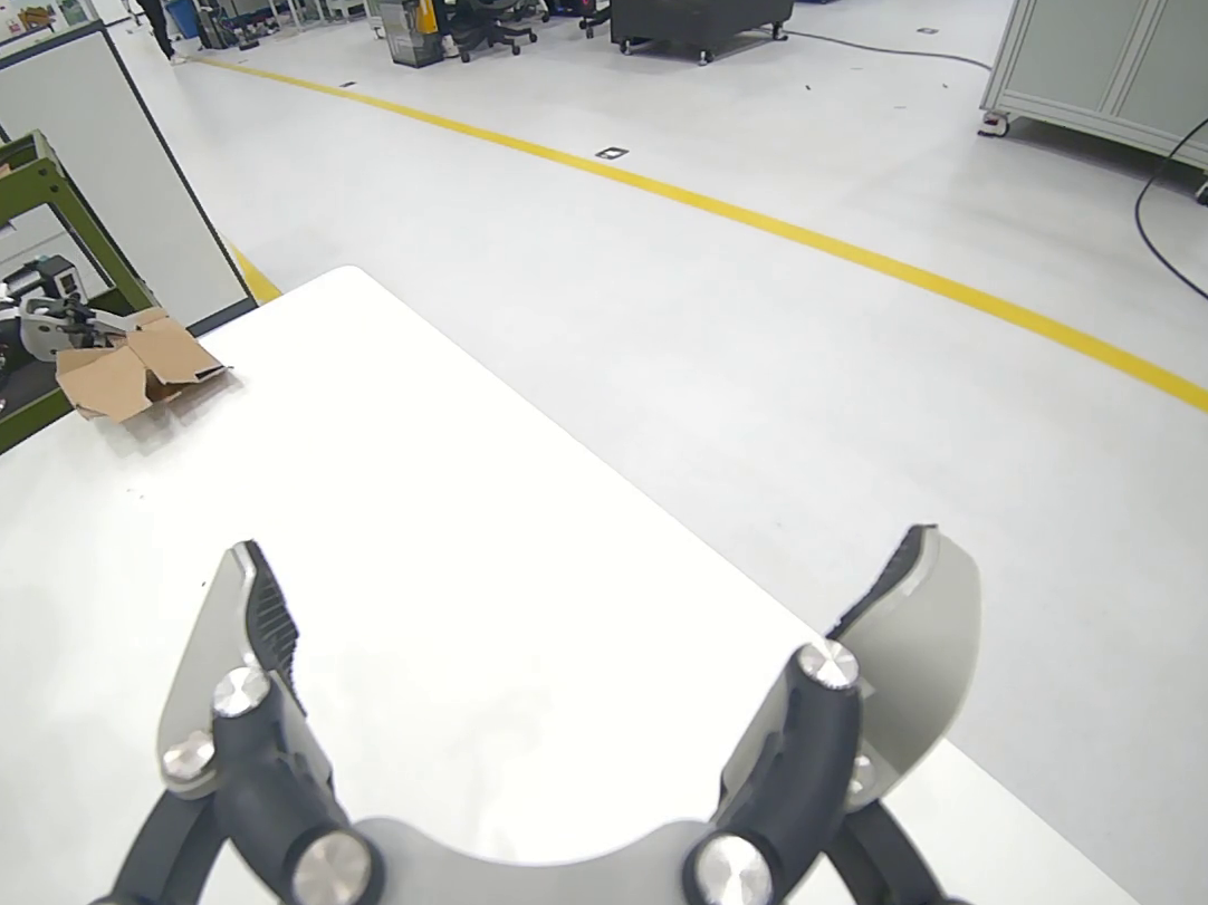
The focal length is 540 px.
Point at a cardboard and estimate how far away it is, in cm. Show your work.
Pixel: (116, 381)
Edge pixels: (68, 398), (193, 337)
Size in the image = √((193 − 68)² + (398 − 337)²) = 139 px
Physical size ≈ 13.7 cm
Depth = focal length × physical size ÷ size in the image = 540 × 13.7 ÷ 139 = 53.2 cm
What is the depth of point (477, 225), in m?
2.085
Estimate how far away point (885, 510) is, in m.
1.103
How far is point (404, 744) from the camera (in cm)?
33.6
